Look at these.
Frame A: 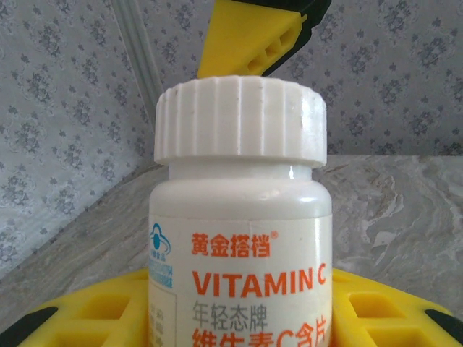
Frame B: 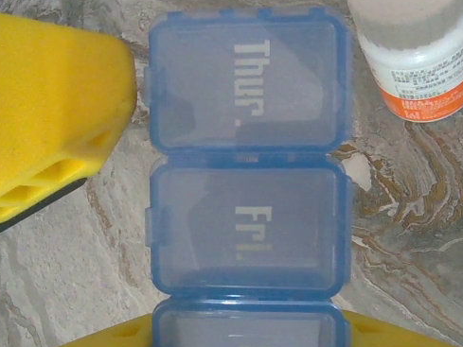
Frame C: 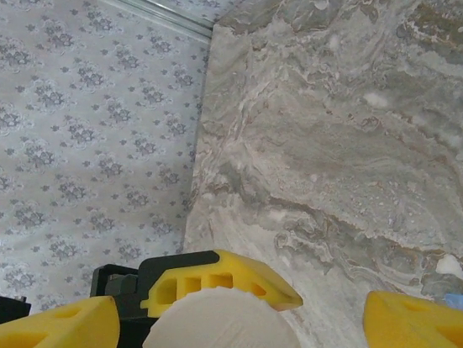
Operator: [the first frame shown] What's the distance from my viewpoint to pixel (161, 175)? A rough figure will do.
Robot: 62 centimetres
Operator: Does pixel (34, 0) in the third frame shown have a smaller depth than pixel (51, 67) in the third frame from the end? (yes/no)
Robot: no
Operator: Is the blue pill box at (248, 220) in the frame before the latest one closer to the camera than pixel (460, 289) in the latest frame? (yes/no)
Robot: yes
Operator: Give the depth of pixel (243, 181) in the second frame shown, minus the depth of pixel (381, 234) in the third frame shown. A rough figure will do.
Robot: -25 centimetres
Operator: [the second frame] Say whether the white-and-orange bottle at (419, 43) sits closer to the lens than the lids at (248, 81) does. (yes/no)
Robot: no
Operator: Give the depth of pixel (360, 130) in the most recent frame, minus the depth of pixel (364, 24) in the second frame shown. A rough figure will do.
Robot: 23 centimetres
